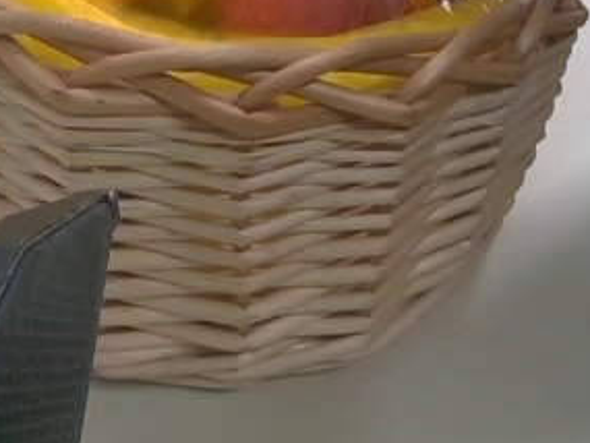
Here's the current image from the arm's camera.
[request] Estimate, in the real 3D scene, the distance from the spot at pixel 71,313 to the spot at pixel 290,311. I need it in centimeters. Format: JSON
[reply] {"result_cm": 10.2}
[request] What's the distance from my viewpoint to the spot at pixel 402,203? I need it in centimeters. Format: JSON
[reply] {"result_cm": 17.4}
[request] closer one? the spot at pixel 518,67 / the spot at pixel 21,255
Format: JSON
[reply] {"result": "spot at pixel 21,255"}
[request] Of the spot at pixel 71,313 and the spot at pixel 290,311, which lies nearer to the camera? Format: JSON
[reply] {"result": "spot at pixel 71,313"}
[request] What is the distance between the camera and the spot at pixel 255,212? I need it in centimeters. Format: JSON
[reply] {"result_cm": 15.9}
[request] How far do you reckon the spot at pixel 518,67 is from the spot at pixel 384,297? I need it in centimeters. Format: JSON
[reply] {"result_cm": 6.2}
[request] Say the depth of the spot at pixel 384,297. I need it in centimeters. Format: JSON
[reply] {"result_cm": 19.4}
